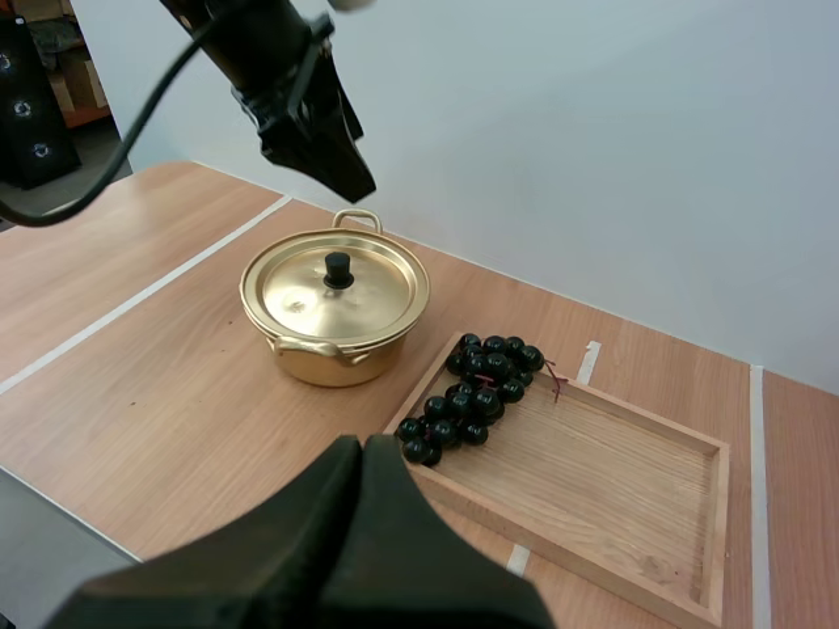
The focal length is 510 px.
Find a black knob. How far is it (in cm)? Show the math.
Location: (338, 278)
Edges: (338, 252), (338, 288)
Apparent size = 288 - 252 = 36 px
Real size ≈ 3.3 cm
Depth = focal length × real size / apparent size = 510 × 3.3 / 36 = 46.8 cm
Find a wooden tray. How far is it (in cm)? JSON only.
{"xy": [607, 488], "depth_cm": 40.9}
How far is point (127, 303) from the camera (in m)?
0.531
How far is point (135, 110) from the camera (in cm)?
74.9
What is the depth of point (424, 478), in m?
0.386
